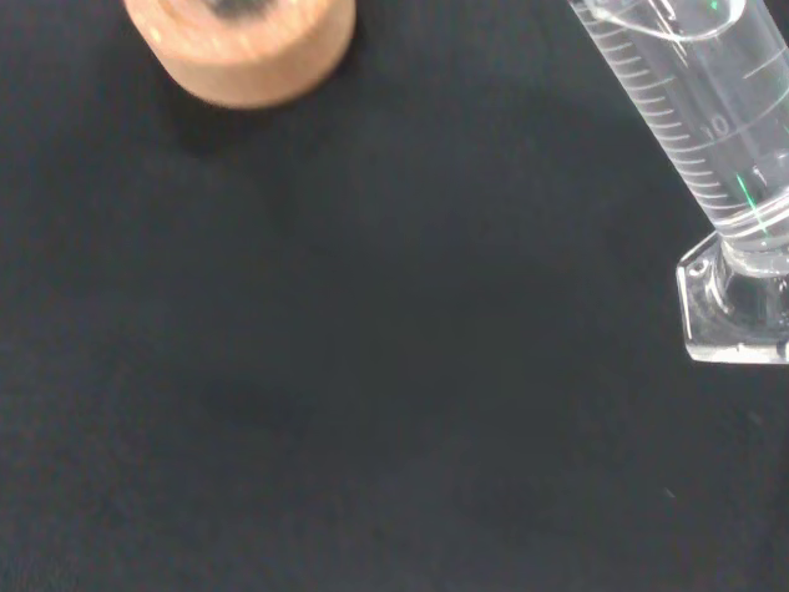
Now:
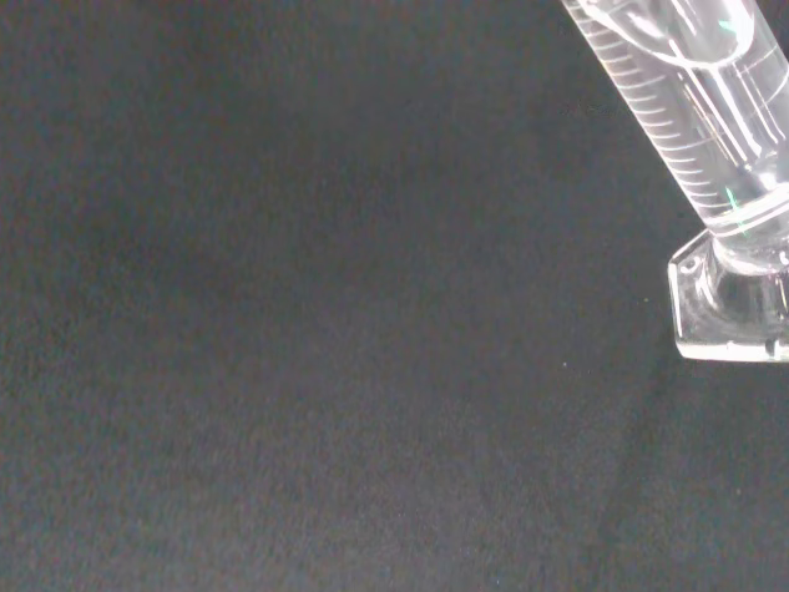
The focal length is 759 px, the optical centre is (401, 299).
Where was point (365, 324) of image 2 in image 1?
[446, 458]
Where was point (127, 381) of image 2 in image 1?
[205, 528]
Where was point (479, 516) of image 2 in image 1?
out of view
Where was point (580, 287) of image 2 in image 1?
[678, 408]
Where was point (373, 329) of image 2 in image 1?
[454, 463]
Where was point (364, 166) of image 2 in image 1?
[436, 296]
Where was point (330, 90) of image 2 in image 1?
[400, 227]
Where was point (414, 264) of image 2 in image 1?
[493, 392]
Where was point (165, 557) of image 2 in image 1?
out of view
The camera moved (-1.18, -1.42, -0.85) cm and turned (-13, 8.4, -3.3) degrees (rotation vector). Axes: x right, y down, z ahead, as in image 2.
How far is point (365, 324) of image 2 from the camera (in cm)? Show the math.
Same point in image 1: (446, 458)
Lens distortion: small
Corrected for the turn = (446, 458) rotated by (13, -8.4, 3.3) degrees = (330, 283)
Shift in y = 283 - 324 = -41 px
Pixels from centre = 283 - 299 = -16 px
Depth = (focal length × move down - pixels from centre × move ahead) / shift = (759 × (-1.42) - (-16) × (-0.85)) / (-41) = (-1077.78 - 13.6) / (-41) = -1091.38 / (-41) = 26.6 cm
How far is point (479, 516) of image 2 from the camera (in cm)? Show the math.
Same point in image 1: out of view, so can't triangulate
Estimated depth ≈ 26.5 cm
